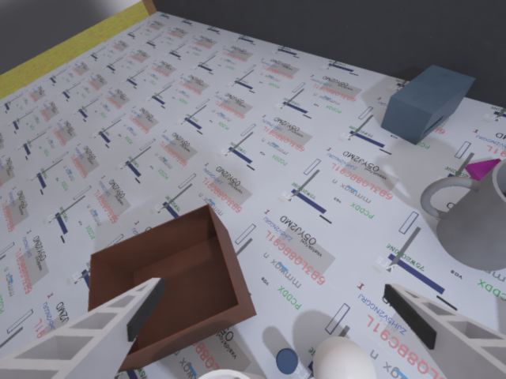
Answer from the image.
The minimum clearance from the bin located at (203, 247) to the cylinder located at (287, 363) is 1.8 inches.
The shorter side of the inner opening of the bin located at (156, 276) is 4.8 inches.
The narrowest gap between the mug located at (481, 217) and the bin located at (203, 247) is 9.3 inches.
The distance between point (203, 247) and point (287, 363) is 7.2 inches.
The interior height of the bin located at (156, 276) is 3.3 inches.
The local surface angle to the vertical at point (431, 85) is 90 deg.
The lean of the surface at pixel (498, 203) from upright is 0 deg.
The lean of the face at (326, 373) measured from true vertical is 51 deg.
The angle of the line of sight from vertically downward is 35 deg.
